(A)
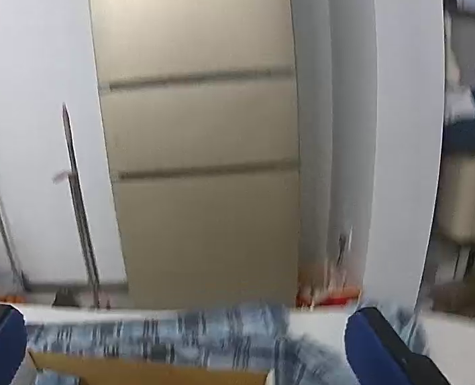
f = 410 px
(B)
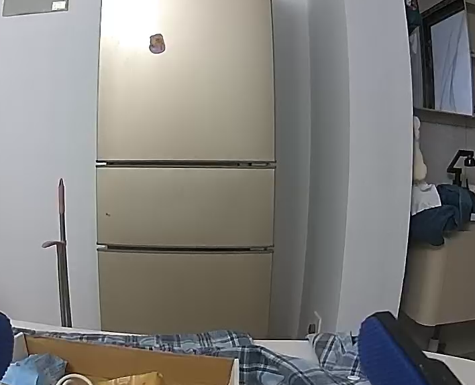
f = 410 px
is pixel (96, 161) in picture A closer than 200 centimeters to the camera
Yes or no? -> yes
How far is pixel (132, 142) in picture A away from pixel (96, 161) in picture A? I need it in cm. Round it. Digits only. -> 59
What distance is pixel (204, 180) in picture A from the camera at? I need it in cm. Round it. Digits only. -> 112
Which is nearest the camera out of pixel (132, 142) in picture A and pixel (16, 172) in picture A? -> pixel (132, 142) in picture A
